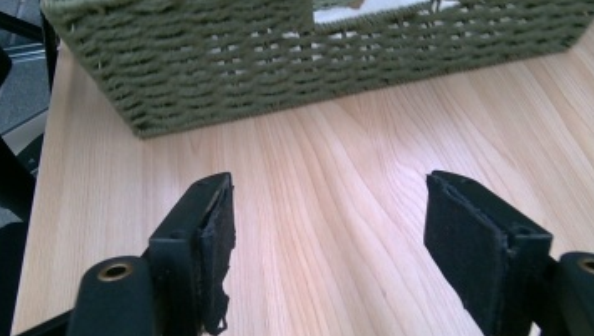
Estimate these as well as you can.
**what depth is the surface at column 444, row 137 at
Give it in inches. Tell me briefly.**
Somewhere near 11.0 inches.

**The surface at column 358, row 278 to the surface at column 444, row 137, how far in inches? Tell me briefly.**
roughly 5.1 inches

**Find the real distance, not the image one, between the surface at column 191, row 45 and the surface at column 462, row 12. Give it in inches. Tell me briefly.**
Estimated: 7.5 inches.

**how far behind the surface at column 27, row 293, depth-wise, is the surface at column 318, row 2 in inches? Tell me briefly.**
Close to 4.6 inches.

**At what distance from the camera does the surface at column 358, row 278 appear in inches? Tell me briefly.**
It's 9.1 inches away.

